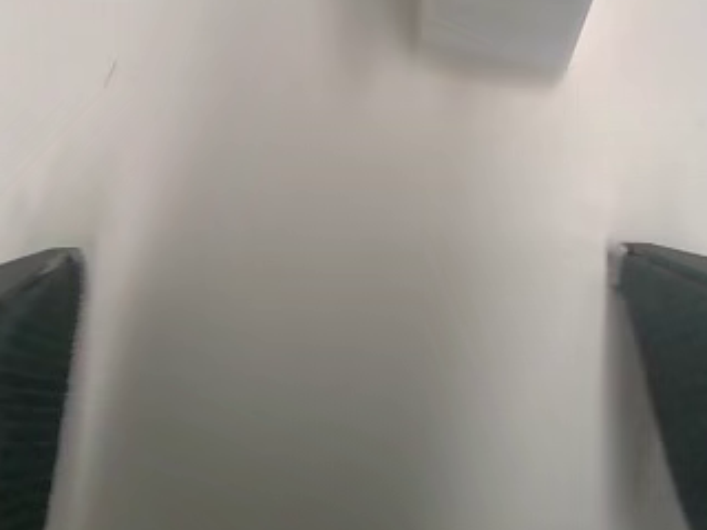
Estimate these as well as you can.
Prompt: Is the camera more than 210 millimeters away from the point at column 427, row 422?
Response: No

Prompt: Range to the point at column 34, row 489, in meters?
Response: 0.078 meters

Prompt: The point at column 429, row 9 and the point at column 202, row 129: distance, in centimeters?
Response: 3.2 centimeters

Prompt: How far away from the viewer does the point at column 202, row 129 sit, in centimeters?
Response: 11.0 centimeters

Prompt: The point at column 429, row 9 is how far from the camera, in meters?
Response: 0.103 meters

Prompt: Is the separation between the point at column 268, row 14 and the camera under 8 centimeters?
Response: No

